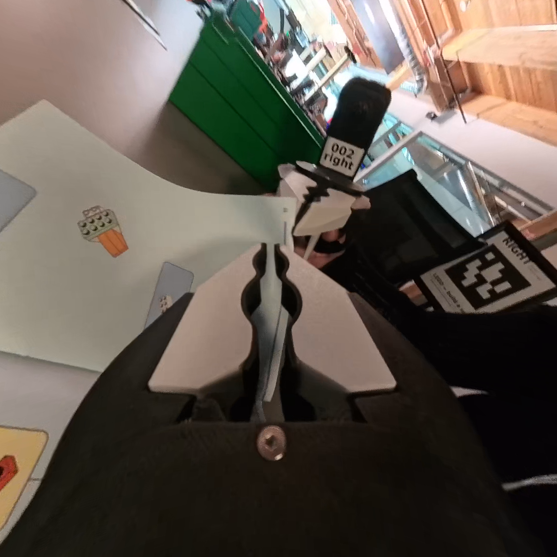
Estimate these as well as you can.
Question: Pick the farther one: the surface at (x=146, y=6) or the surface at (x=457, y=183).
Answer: surface at (x=457, y=183)

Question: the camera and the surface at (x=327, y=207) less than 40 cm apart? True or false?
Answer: True

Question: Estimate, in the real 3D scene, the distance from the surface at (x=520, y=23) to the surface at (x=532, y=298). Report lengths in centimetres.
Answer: 498.5

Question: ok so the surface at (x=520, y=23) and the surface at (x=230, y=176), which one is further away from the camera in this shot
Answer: surface at (x=520, y=23)

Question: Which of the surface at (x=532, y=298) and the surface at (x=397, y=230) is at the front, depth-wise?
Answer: surface at (x=532, y=298)

